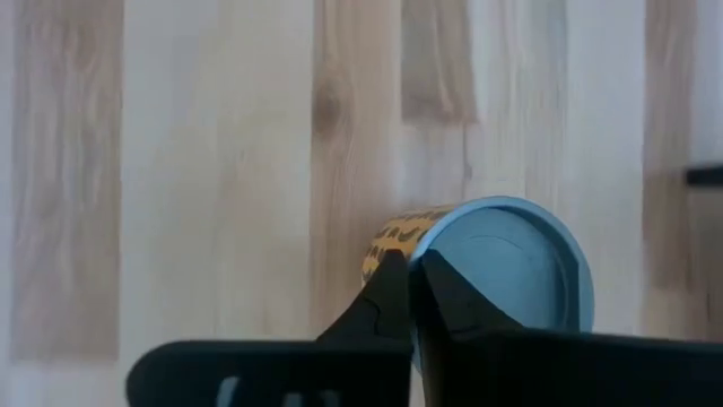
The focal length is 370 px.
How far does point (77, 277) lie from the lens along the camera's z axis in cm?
16.5

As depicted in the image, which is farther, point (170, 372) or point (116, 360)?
point (116, 360)

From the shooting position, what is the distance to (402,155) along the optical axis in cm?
18.0

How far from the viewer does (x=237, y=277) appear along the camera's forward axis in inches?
6.76

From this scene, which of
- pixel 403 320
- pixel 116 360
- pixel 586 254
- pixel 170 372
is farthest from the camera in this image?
pixel 586 254

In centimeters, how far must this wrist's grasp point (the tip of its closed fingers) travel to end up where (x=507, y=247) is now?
3.9

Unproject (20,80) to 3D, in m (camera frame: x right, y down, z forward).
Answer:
(-0.159, -0.057, 0.164)

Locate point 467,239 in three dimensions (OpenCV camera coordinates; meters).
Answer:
(0.033, 0.011, 0.119)

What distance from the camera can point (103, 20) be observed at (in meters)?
0.168

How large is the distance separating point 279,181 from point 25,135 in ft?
0.382

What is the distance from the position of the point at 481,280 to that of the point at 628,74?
158 millimetres

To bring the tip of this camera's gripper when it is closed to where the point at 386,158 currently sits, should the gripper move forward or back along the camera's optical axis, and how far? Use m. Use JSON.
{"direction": "forward", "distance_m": 0.071}

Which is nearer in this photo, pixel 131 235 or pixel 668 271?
pixel 131 235

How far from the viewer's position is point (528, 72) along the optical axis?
0.614ft

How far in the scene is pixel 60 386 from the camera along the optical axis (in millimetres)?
163

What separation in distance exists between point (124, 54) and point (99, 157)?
5.0cm

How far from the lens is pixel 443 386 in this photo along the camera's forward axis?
0.216ft

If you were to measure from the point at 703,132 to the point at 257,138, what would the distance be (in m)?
0.238

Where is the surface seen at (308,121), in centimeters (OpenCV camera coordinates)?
(-2.9, -4.1, 17.6)

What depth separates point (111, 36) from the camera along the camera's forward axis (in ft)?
0.551

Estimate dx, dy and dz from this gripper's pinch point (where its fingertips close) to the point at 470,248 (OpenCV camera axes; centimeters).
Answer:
(2.3, -0.4, 1.0)

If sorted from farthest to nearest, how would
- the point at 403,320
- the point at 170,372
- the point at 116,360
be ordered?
the point at 116,360, the point at 403,320, the point at 170,372

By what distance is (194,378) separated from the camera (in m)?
0.033

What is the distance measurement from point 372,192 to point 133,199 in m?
0.112

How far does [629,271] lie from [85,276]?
0.890 feet

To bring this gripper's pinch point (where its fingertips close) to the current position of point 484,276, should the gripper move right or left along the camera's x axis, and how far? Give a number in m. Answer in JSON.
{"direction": "right", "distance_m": 0.028}
